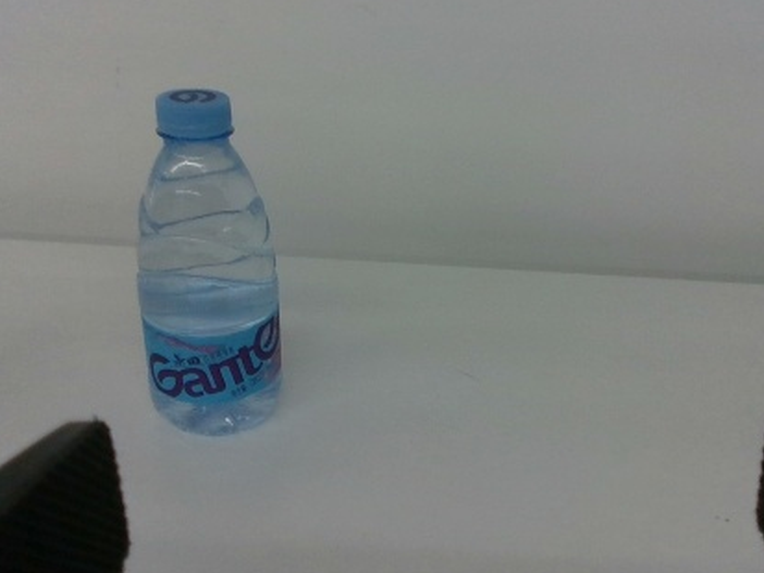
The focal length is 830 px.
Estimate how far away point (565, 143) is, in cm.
61.5
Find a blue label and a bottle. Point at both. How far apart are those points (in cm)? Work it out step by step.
Blue label: at (209, 368), depth ≈ 40.8 cm
Bottle: at (204, 246), depth ≈ 38.8 cm
Offset across the image ≈ 5.9 cm
Depth offset = 40.8 − 38.8 = 2.0 cm
Total distance = √(offset across the image² + depth offset²) = √(5.9² + 2.0²) = 6.2 cm
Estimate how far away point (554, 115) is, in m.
0.606
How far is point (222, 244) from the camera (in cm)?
39.0
